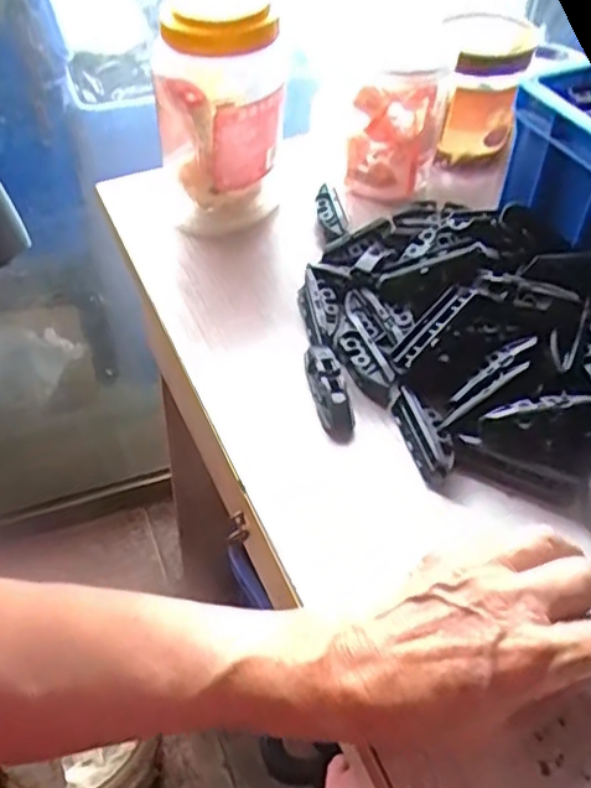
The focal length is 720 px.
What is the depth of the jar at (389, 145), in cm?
59.5
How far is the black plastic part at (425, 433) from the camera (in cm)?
44.2
